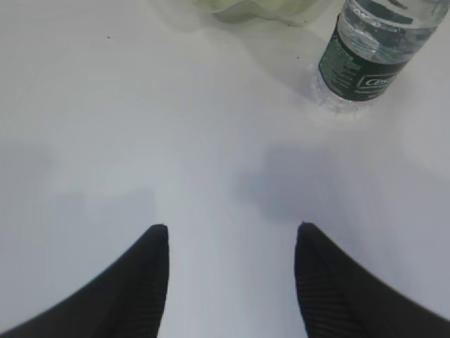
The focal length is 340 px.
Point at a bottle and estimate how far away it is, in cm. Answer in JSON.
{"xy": [373, 57], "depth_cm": 23.5}
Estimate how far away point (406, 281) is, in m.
0.267
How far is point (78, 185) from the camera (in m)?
0.295
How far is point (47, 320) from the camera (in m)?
0.066
